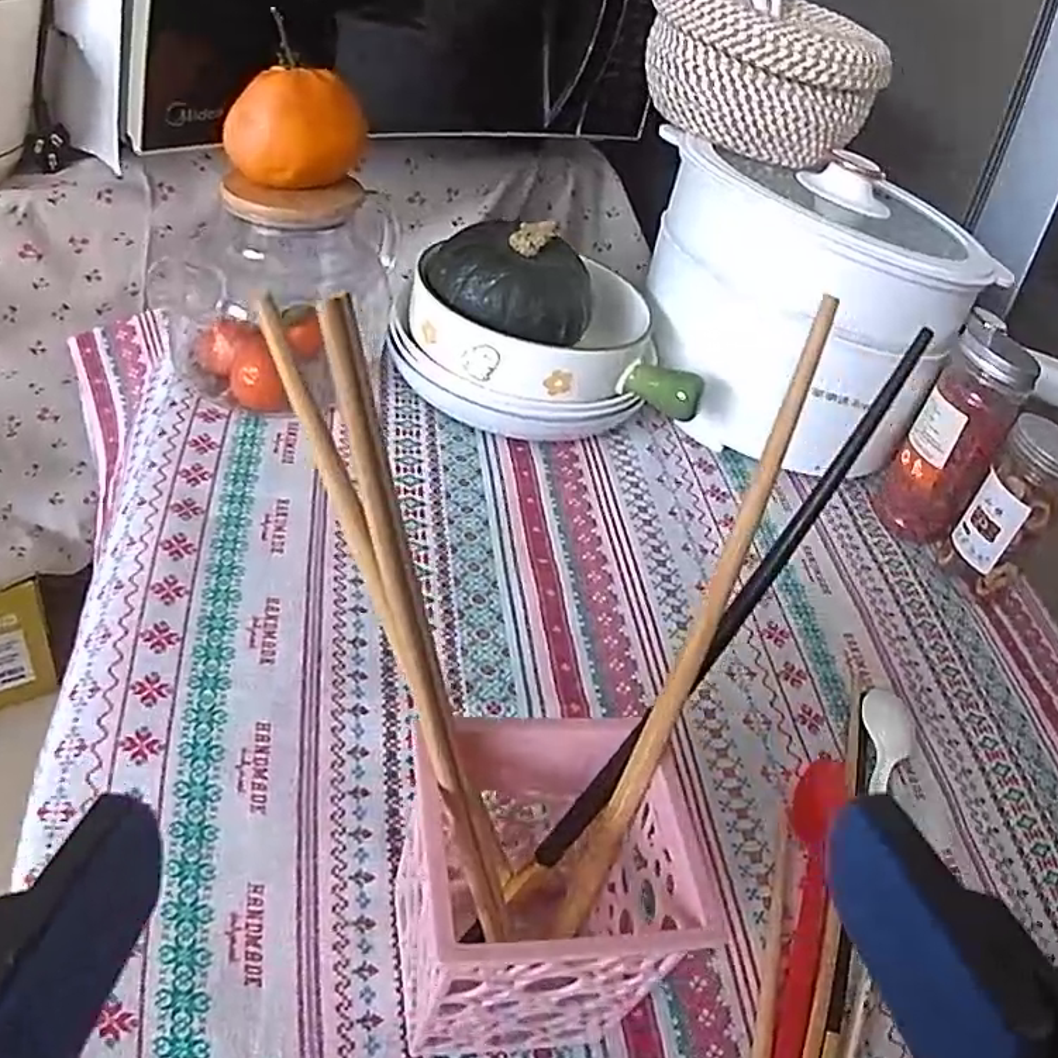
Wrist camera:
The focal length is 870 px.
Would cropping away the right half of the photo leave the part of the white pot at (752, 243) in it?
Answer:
No
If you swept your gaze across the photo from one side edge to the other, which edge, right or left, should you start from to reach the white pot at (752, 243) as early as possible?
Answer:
Right
